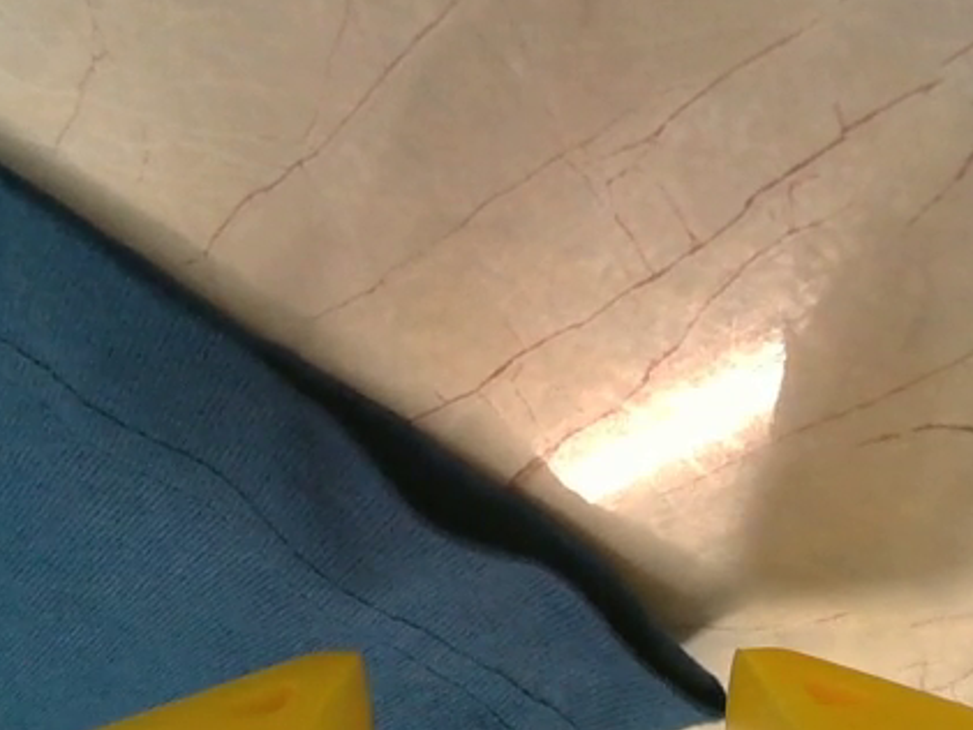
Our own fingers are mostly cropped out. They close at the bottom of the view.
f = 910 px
the blue fabric at pixel column 86, row 507 camera range (mm) = 102
horizontal and vertical end effector correction for the blue fabric at pixel column 86, row 507 (mm; use signs: + is right and down) = [-52, -12]
